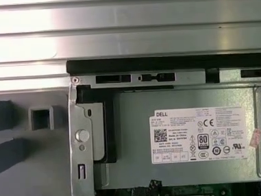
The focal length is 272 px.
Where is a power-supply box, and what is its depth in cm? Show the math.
Location: (184, 138)
Edges: (176, 89), (181, 185)
Size in the image = sqrt((181 - 176)^2 + (185 - 89)^2) = 96 px
Real size: about 7.6 cm
Distance from the camera = focal length * real size / size in the image = 272 * 7.6 / 96 = 21.5 cm
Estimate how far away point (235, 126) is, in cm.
21.6
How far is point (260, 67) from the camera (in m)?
0.208
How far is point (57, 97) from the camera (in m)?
0.368
